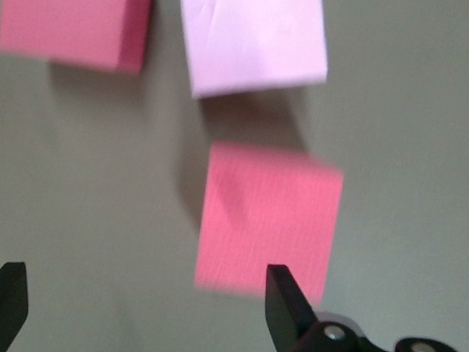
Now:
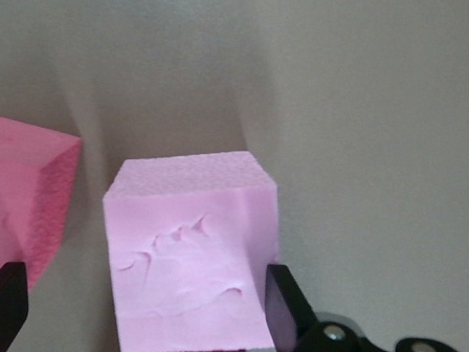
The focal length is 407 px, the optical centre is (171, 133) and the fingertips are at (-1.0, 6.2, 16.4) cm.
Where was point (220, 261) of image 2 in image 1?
[272, 0]
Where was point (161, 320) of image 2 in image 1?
[226, 56]
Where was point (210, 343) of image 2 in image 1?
[267, 74]
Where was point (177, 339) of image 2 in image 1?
[239, 73]
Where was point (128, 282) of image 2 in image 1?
[198, 24]
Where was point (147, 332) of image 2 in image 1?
[215, 68]
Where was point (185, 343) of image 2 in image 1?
[246, 75]
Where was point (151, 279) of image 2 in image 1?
[216, 19]
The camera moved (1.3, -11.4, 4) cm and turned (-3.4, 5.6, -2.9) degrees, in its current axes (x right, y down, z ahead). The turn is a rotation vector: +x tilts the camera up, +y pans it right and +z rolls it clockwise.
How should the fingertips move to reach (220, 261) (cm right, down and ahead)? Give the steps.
In image 1: (272, 0)
Lens distortion: small
Corrected for the turn = (272, 0) rotated by (3.4, -5.6, 2.9) degrees = (239, -20)
Disparity in y = -20 - 261 = -281 px
Pixels from centre = -20 - 133 = -153 px
Depth = (focal length · move down - pixels from centre · move ahead) / disparity = (407 · (-11.4) - (-153) · 4) / (-281) = (-4639.8 - (-612)) / (-281) = -4027.8 / (-281) = 14.3 cm
Right of the camera = (x - centre x) · depth / focal length = (220 - 171) · 14.3 / 407 = 1.7 cm
Down from the camera = (y - centre y) · depth / focal length = (261 - 133) · 14.3 / 407 = 4.5 cm
Offset = (right, down, depth) - fingertips = (1.7, 4.5, 14.3) - (-1.0, 6.2, 16.4) = (2.7, -1.7, -2.1) cm
Between the fingers? no
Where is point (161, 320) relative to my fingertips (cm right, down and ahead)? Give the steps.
In image 1: (226, 56)
Lens distortion: small
Corrected for the turn = (226, 56) rotated by (3.4, -5.6, 2.9) degrees = (191, 33)
Disparity in y = 33 - 320 = -287 px
Pixels from centre = 33 - 133 = -100 px
Depth = (focal length · move down - pixels from centre · move ahead) / disparity = (407 · (-11.4) - (-100) · 4) / (-287) = (-4639.8 - (-400)) / (-287) = -4239.8 / (-287) = 14.8 cm
Right of the camera = (x - centre x) · depth / focal length = (161 - 171) · 14.8 / 407 = -0.4 cm
Down from the camera = (y - centre y) · depth / focal length = (320 - 133) · 14.8 / 407 = 6.8 cm
Offset = (right, down, depth) - fingertips = (-0.4, 6.8, 14.8) - (-1.0, 6.2, 16.4) = (0.6, 0.6, -1.6) cm
Between the fingers? yes
